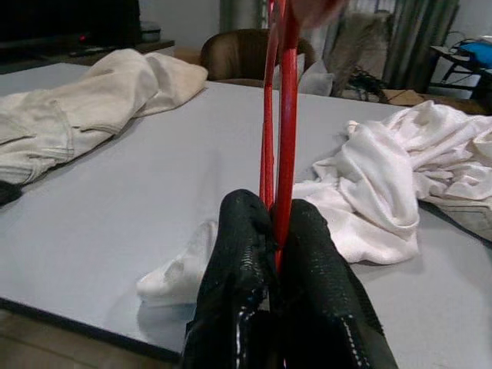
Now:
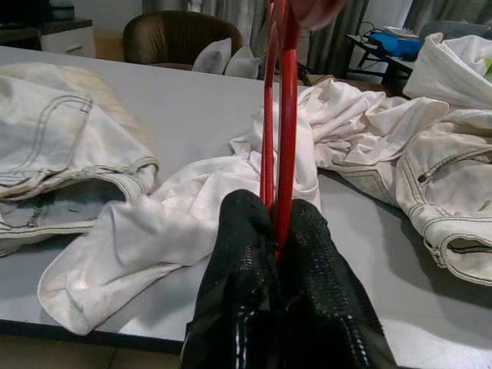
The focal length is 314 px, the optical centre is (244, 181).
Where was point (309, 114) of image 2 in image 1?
[404, 139]
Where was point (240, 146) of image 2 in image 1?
[324, 170]
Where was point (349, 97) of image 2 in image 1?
[453, 122]
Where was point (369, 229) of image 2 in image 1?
[481, 277]
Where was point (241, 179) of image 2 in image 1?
[332, 208]
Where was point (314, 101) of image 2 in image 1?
[408, 124]
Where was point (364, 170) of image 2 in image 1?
[471, 205]
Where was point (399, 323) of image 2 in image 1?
out of view
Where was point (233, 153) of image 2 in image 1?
[316, 177]
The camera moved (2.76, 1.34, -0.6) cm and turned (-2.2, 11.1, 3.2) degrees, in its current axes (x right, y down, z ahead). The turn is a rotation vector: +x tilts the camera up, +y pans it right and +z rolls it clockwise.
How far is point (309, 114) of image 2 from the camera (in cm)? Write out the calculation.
Match in image 1: (404, 139)
Lens distortion: small
Without the rotation = (404, 139) rotated by (2.2, -11.1, -3.2) degrees = (332, 124)
Disparity in x = 332 - 309 = 23 px
Pixels from centre = 332 - 244 = 88 px
Depth = (focal length · move right - pixels from centre · move ahead) / disparity = (314 · 2.76 - 88 · (-0.6)) / 23 = (866.64 - (-52.8)) / 23 = 919.44 / 23 = 40.0 cm
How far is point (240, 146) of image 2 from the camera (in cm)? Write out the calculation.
Match in image 1: (324, 170)
Lens distortion: small
Without the rotation = (324, 170) rotated by (2.2, -11.1, -3.2) degrees = (261, 156)
Disparity in x = 261 - 240 = 21 px
Pixels from centre = 261 - 244 = 17 px
Depth = (focal length · move right - pixels from centre · move ahead) / disparity = (314 · 2.76 - 17 · (-0.6)) / 21 = (866.64 - (-10.2)) / 21 = 876.84 / 21 = 41.8 cm
